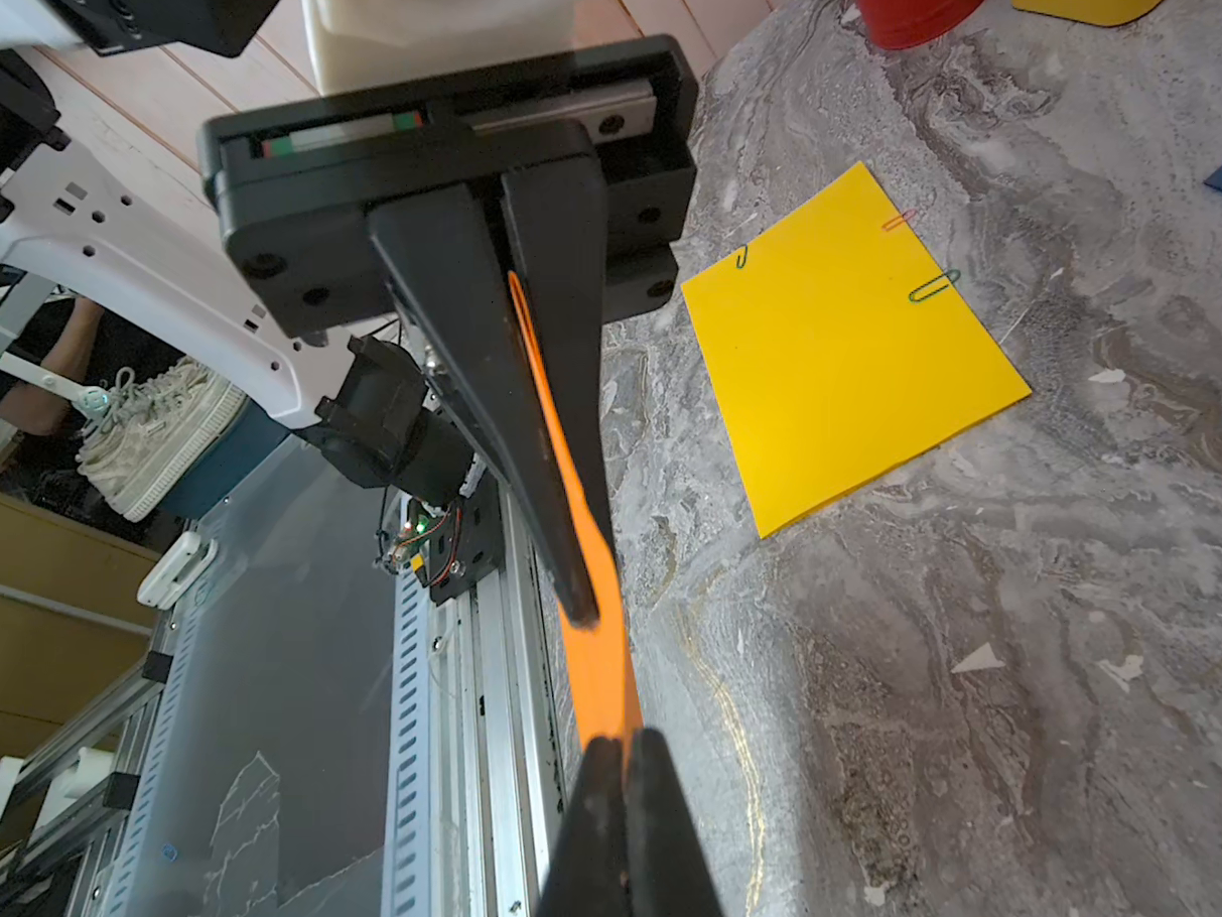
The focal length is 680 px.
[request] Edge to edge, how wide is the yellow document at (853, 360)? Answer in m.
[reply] 0.16
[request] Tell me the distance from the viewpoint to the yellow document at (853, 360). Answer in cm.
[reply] 39
